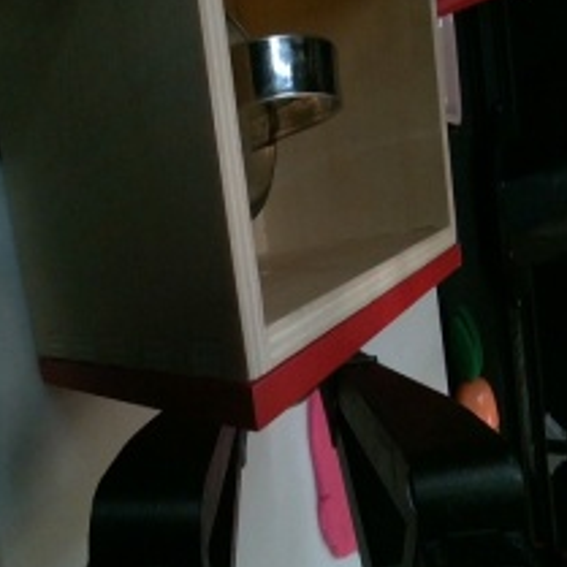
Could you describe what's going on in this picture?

A pale wooden box with red edging fills much of a dim, tilted view, and a shiny metal item can be seen inside its open front. Two black gripper fingers reach in from the bottom. Beyond them are a white surface, something bright pink, and an orange object with a green top.

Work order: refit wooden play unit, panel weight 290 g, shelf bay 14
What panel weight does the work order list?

The work order lists a panel weight of 290 g.

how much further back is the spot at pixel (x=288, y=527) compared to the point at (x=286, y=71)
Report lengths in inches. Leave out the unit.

3.0

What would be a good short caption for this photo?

Gripper beside a red-trimmed wooden box

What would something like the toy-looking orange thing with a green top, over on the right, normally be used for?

It looks like a toy carrot, which would normally be used for pretend cooking or play.

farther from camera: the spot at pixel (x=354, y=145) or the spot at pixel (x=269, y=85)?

spot at pixel (x=354, y=145)

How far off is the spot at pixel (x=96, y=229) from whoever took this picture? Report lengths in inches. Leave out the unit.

3.2

